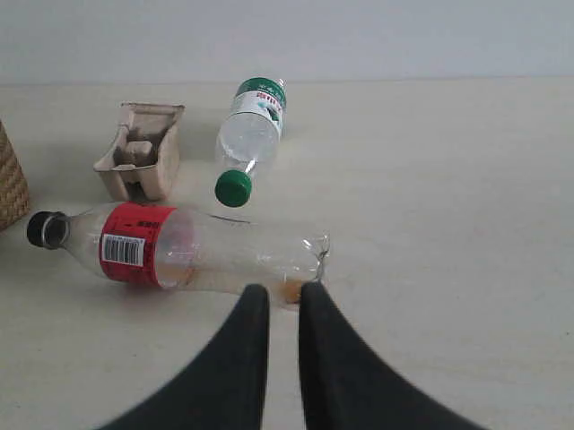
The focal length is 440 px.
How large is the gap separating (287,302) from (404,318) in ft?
0.281

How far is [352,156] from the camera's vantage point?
49.3cm

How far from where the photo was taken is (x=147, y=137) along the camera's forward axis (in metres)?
0.467

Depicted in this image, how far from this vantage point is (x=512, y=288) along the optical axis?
1.098 ft

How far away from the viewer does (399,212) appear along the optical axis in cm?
41.1

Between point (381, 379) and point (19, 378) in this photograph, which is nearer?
point (381, 379)

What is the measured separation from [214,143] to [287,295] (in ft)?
0.827

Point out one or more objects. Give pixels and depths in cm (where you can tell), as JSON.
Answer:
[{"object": "long bottle", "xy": [180, 252], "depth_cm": 35.0}, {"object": "short bottle", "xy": [249, 138], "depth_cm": 44.8}, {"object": "wastebasket", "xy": [10, 179]}]

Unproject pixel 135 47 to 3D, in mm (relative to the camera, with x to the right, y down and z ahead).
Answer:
(-223, -223, 663)

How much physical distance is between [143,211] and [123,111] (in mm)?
194

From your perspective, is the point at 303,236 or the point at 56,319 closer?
the point at 56,319

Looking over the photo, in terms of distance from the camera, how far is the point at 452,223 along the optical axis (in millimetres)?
395

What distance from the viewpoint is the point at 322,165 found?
18.98 inches

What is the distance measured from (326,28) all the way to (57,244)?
442 mm

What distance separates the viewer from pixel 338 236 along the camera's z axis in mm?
390

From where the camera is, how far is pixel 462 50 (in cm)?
61.2

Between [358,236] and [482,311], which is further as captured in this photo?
[358,236]

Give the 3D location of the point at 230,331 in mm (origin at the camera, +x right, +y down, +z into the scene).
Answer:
(-11, 27, 89)
